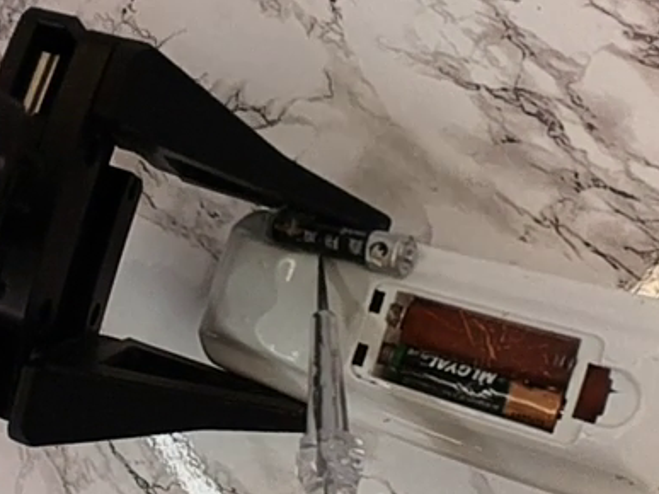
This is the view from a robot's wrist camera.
Please tell me the depth of pixel x=595, y=416 as seen from the camera. Give it in inches. Format: JSON
=> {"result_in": 4.5}
Work out how far pixel x=389, y=193 is from the camera's viewpoint. Give it in inches. Format: JSON
=> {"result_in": 9.4}
distance camera pixel x=641, y=246
Give it in inches. Format: JSON
=> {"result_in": 8.2}
Of the two, pixel x=227, y=317 and pixel x=465, y=309, which is closest to the camera? Format: JSON
=> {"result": "pixel x=465, y=309"}
I need to know which of pixel x=256, y=55 and pixel x=630, y=189 is farther from the camera. Format: JSON
=> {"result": "pixel x=256, y=55"}
Could you tell me how far apart pixel x=641, y=246 and pixel x=630, y=189 really are in inches? Format: JSON
=> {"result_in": 0.9}
